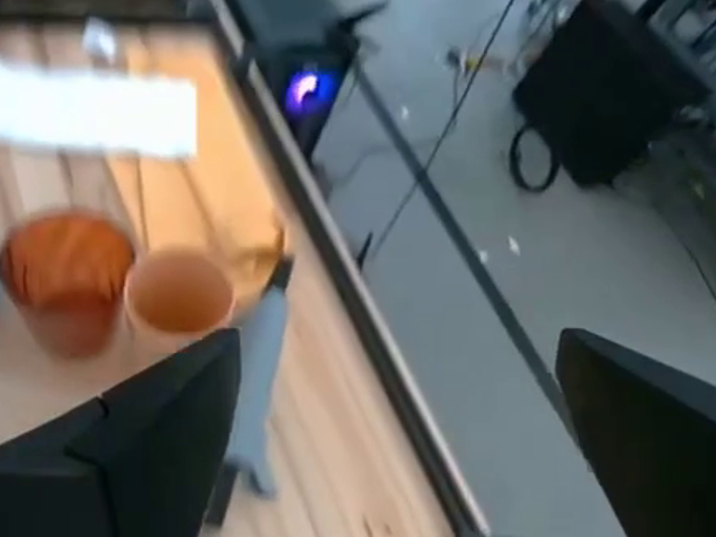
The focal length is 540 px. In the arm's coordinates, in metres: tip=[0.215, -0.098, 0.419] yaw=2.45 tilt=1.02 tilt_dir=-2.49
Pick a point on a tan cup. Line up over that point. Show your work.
Tan cup: pixel (176, 292)
Where the gripper would land: below the image
Offset right in the image ~ -0.053 m
Offset up in the image ~ 0.169 m
Image right, in the arm's axes = (cos(yaw), sin(yaw)) = (cos(2.45), sin(2.45)) = (-0.770, 0.638)
Image up, in the arm's axes = (-sin(yaw), cos(yaw)) = (-0.638, -0.770)
Move = offset right * image right + offset up * image up = -0.053 * (-0.770, 0.638) + 0.169 * (-0.638, -0.770) = (-0.067, -0.164) m
Goal = tip + move = (0.215, -0.098) + (-0.067, -0.164) = (0.148, -0.262) m
Distance to move = sqrt((-0.067)**2 + (-0.164)**2) = 0.177 m
Lined up before moving (within 0.02 m)? 0.177 >= 0.02, so no
